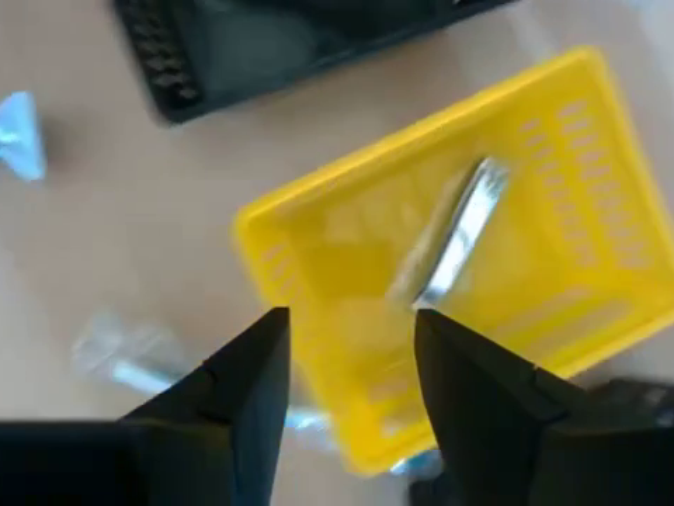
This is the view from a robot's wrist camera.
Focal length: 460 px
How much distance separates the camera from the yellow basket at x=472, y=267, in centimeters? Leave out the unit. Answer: 22.9
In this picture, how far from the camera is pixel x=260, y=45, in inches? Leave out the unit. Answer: 8.3
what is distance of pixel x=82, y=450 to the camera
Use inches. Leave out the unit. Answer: 1.3
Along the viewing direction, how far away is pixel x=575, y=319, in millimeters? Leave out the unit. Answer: 204
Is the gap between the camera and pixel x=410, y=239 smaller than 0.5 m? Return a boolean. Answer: True
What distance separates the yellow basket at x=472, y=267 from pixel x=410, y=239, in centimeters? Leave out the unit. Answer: 3.5
